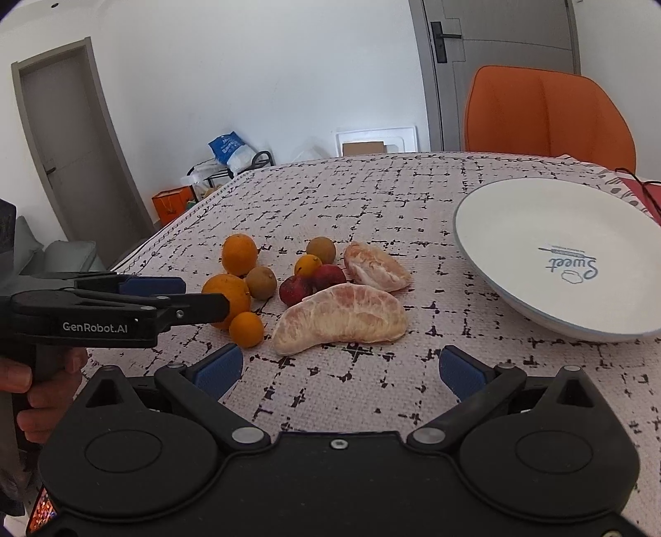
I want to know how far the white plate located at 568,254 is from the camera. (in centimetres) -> 20.3 cm.
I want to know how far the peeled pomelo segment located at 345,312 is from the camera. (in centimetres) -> 19.4 cm.
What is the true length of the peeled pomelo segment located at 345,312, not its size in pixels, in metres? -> 0.082 m.
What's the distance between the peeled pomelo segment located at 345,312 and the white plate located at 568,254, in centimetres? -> 18.9 cm.
